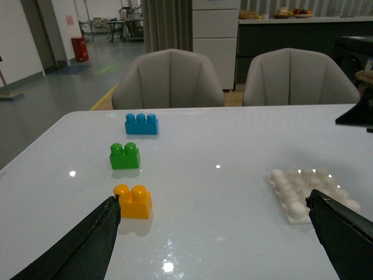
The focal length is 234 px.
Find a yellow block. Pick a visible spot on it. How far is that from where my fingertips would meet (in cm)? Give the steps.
Where the fingertips would meet: at (206, 192), depth: about 10.2 cm
Yellow block: at (133, 202), depth: about 40.4 cm
Ahead = object depth - fingertip depth = 40.4 - 10.2 = 30.2 cm
Right of the fingertips: about -10.1 cm
Down from the fingertips: about 8.0 cm
Distance = sqrt(ahead^2 + right^2 + down^2) = sqrt(30.2^2 + (-10.1)^2 + 8.0^2) = 32.8 cm
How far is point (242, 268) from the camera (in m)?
0.335
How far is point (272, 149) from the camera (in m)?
0.619
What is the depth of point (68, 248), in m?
0.069
